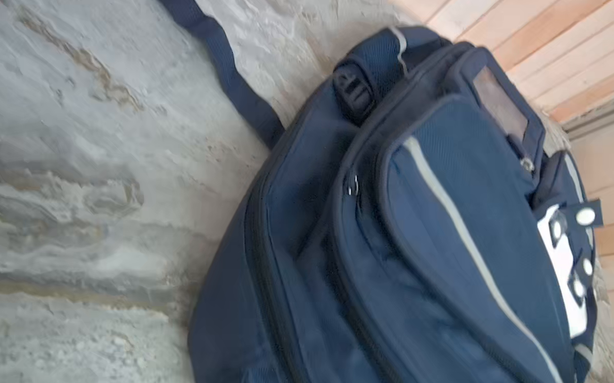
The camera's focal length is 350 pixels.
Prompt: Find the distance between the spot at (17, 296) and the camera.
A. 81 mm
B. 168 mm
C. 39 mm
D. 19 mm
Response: B

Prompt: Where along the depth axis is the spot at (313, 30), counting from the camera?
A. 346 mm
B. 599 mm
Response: A

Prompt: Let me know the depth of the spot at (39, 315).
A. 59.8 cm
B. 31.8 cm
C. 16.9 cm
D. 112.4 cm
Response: C

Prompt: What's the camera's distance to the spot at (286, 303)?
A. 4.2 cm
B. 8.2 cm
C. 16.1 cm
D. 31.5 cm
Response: C

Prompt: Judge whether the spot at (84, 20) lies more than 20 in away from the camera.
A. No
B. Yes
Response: A

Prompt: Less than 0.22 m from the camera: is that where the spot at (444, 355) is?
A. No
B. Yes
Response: B

